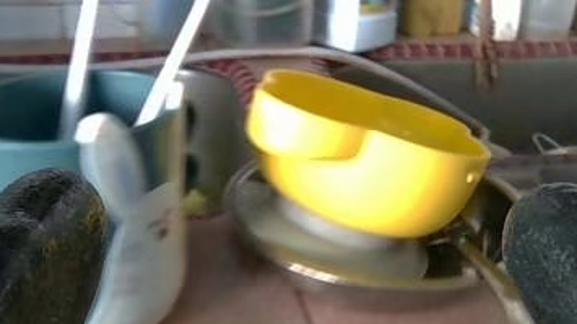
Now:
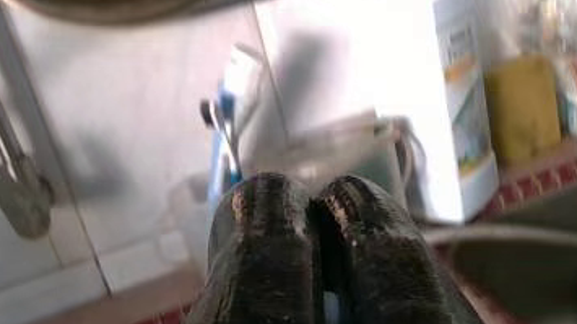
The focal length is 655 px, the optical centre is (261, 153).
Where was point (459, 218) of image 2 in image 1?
[350, 48]
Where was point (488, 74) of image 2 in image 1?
out of view
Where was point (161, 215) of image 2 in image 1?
out of view
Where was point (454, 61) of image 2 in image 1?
out of view
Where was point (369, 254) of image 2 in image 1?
on the gripper
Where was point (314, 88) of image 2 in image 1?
out of view
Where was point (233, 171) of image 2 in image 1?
out of view
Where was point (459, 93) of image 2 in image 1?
out of view
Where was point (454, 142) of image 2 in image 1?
out of view
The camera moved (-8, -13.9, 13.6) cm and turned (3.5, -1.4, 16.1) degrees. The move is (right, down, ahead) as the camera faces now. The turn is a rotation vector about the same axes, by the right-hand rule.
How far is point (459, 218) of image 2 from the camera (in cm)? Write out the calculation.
Match in image 1: (350, 48)
Lens distortion: small
Corrected for the turn = (350, 48) rotated by (-3.5, 1.4, -16.1) degrees = (338, 65)
Disparity in y = 65 - 218 = -153 px
Pixels from centre = 65 - 153 = -88 px
Depth = (focal length × move down - pixels from centre × move ahead) / disparity = (655 × (-13.9) - (-88) × 13.6) / (-153) = (-9104.5 - (-1196.8)) / (-153) = -7907.7 / (-153) = 51.7 cm
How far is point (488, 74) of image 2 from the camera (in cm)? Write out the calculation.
Match in image 1: out of view, so can't triangulate
Estimated depth ≈ 58.1 cm
